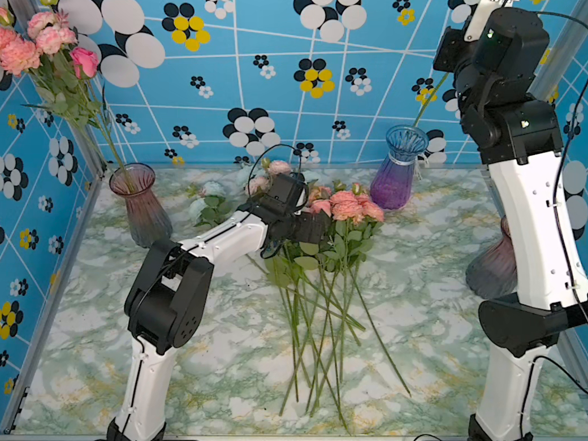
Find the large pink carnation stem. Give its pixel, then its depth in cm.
(11, 52), 74.5 cm
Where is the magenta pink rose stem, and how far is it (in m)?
(84, 61), 0.798 m
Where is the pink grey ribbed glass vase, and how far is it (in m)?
(151, 228), 0.992 m
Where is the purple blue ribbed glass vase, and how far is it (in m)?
(394, 174), 1.035 m
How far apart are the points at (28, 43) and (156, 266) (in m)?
0.52
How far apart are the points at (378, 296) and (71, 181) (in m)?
0.86
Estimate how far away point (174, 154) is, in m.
1.24
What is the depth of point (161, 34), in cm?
96.0
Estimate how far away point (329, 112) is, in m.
1.13
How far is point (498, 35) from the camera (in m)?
0.46
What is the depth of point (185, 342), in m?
0.57
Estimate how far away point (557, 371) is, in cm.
85.7
